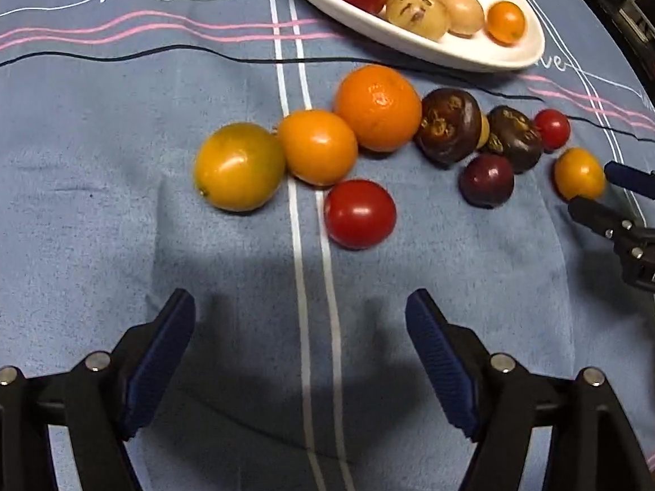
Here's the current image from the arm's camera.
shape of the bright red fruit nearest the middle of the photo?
round, like a ball

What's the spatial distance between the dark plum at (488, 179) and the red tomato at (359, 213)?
80mm

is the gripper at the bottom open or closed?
The gripper is open, with nothing between its fingers.

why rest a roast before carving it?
so it keeps its juices

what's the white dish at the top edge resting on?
It's resting on the blue cloth.

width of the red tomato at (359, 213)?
32mm

